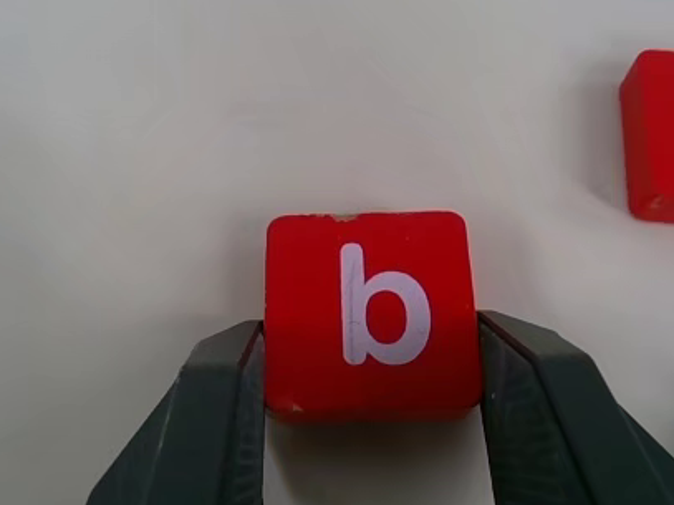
Pixel column 482, row 197 has a depth from the camera of 12.9 cm.
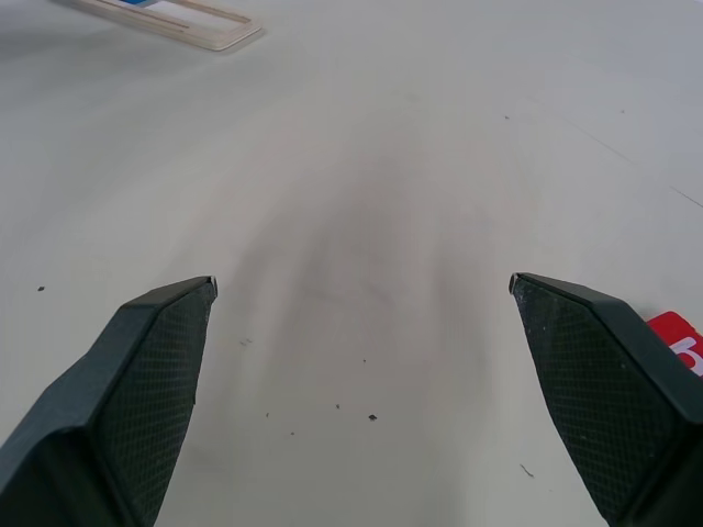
Pixel column 487, row 233 has a depth from the camera of 19.3 cm.
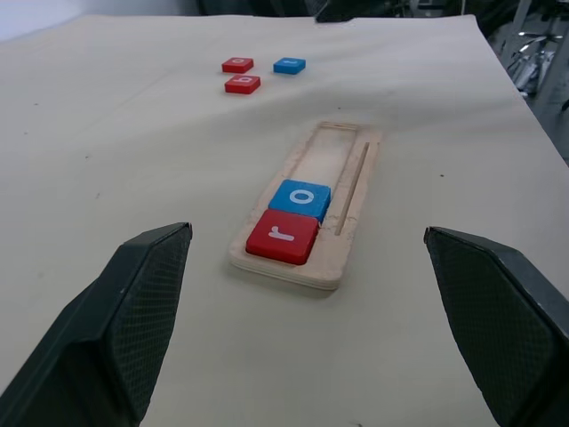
Pixel column 364, row 225 has a depth from the camera of 19.2 cm.
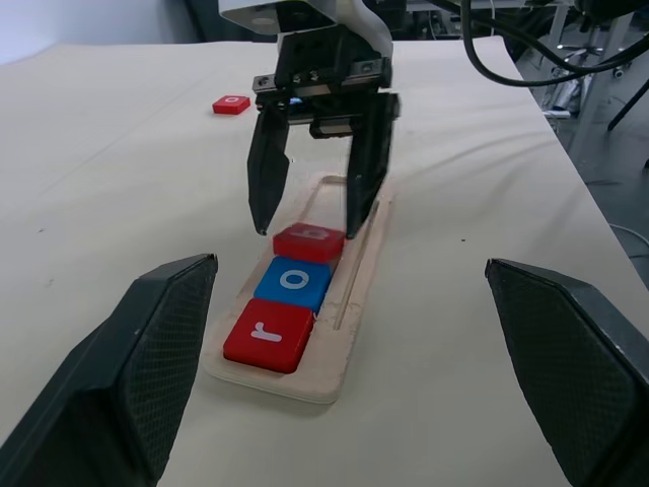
Pixel column 469, row 228 has a depth from the camera of 22.8 cm.
